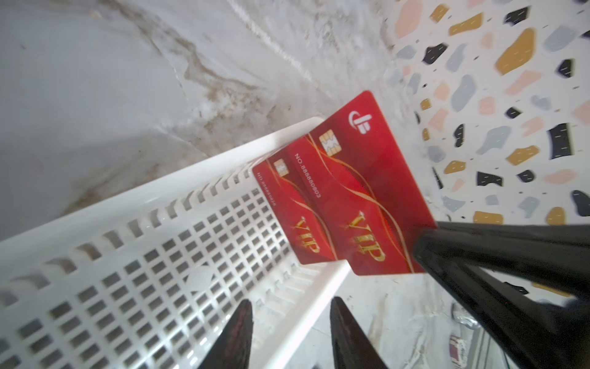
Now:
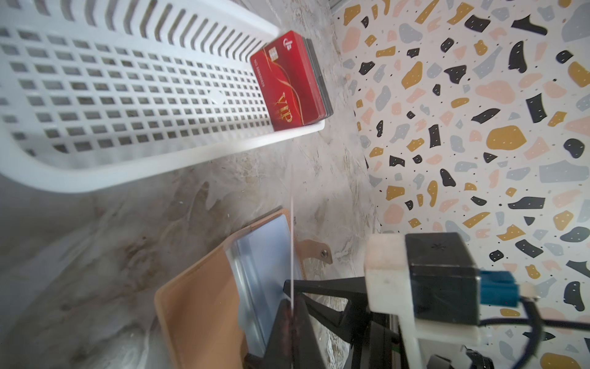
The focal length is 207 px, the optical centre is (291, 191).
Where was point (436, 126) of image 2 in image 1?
[564, 127]
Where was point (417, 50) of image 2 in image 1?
[523, 11]
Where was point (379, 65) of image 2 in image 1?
[455, 46]
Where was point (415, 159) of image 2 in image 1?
[522, 176]
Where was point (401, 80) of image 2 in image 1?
[494, 62]
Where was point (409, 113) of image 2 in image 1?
[511, 111]
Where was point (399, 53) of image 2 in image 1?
[489, 23]
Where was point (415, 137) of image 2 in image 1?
[522, 144]
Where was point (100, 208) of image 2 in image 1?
out of view
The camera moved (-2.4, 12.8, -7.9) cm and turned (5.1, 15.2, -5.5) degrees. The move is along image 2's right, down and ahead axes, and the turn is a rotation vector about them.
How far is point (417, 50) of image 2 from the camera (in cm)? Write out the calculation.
Same point in image 1: (523, 11)
Lens distortion: small, but non-square pixels can throw off triangulation
Depth by eye ≈ 51.6 cm
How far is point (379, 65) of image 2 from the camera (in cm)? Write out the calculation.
Same point in image 1: (455, 46)
Lens distortion: small, but non-square pixels can throw off triangulation
Depth by eye ≈ 56.2 cm
